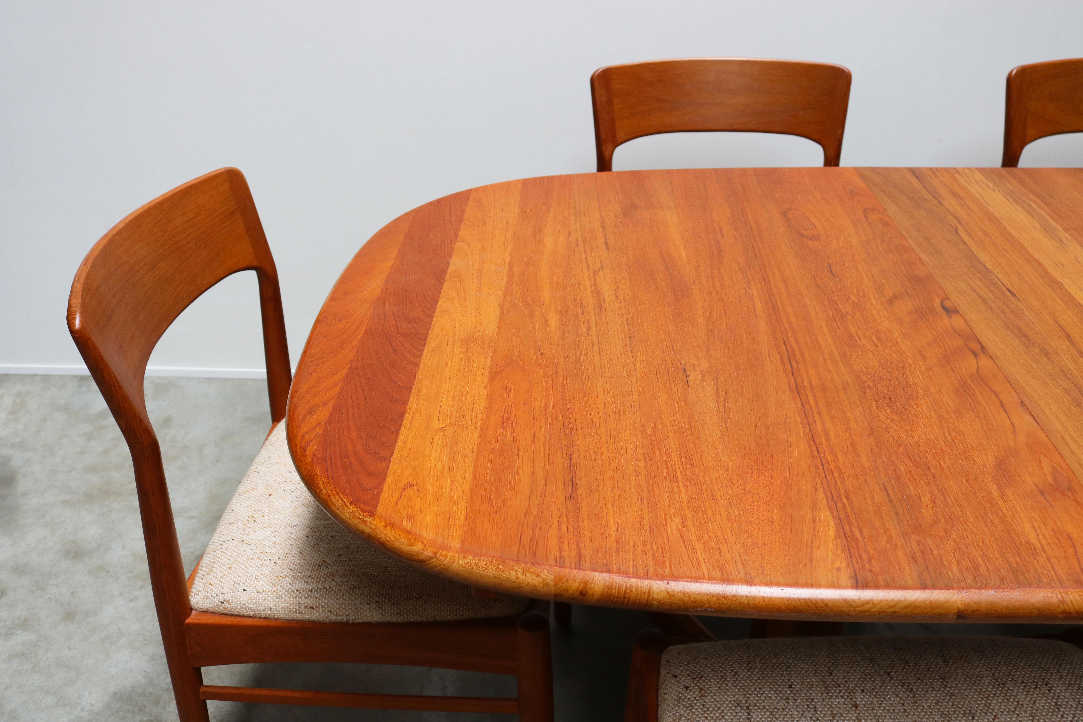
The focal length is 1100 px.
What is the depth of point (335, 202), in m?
2.45
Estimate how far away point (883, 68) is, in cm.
223.3
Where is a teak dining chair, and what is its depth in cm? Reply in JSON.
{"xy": [718, 101], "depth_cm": 185.3}
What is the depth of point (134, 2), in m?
2.24
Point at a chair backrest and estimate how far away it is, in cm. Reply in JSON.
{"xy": [148, 308], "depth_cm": 128.7}
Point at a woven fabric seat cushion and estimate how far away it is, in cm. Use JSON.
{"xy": [316, 561], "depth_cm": 129.7}
